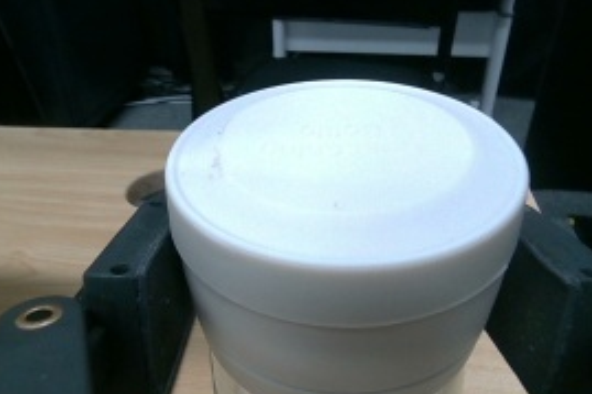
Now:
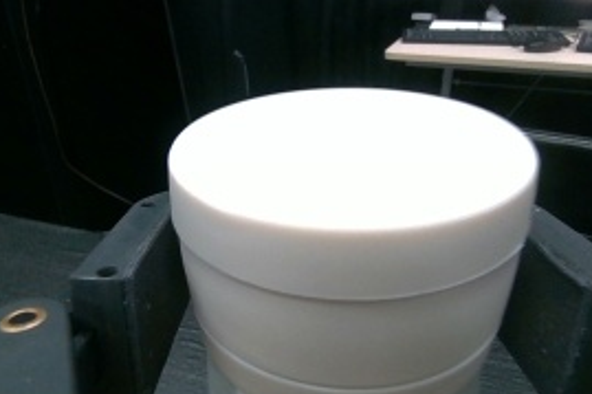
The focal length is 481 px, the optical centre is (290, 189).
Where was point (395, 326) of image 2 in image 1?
moved
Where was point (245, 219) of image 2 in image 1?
moved
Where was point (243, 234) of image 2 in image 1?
moved
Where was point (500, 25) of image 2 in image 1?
out of view
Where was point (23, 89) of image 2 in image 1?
out of view
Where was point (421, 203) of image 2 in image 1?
moved
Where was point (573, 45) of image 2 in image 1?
out of view
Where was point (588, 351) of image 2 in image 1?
on the gripper
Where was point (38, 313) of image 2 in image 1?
on the gripper
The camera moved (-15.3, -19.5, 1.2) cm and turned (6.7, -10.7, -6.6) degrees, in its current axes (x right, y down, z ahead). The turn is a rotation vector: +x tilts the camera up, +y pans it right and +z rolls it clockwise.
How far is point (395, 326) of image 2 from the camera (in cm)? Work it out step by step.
In image 1: it moved, so can't triangulate
Estimated depth ≈ 6.5 cm
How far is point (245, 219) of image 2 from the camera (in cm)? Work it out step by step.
In image 1: it moved, so can't triangulate
Estimated depth ≈ 6.3 cm
